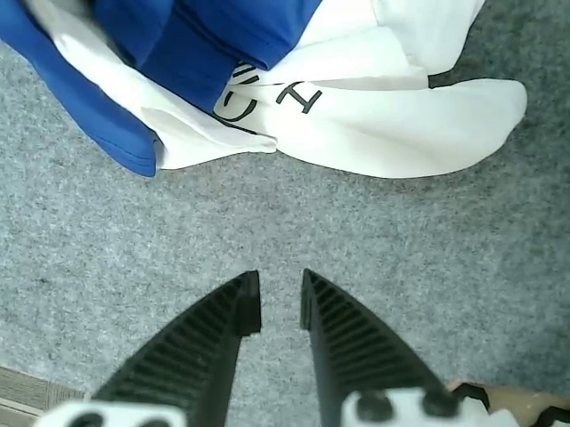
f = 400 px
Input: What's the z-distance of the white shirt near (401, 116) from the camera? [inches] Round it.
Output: 7 inches.
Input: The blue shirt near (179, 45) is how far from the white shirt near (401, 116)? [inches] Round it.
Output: 4 inches.
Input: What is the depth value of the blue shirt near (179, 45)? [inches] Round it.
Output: 7 inches.
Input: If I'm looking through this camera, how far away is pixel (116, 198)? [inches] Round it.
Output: 10 inches.
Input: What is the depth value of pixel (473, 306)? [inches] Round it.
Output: 9 inches.
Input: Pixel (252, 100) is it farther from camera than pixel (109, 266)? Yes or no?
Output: No.
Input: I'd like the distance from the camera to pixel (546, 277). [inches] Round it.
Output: 9 inches.
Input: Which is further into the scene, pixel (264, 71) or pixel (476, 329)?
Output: Pixel (476, 329).
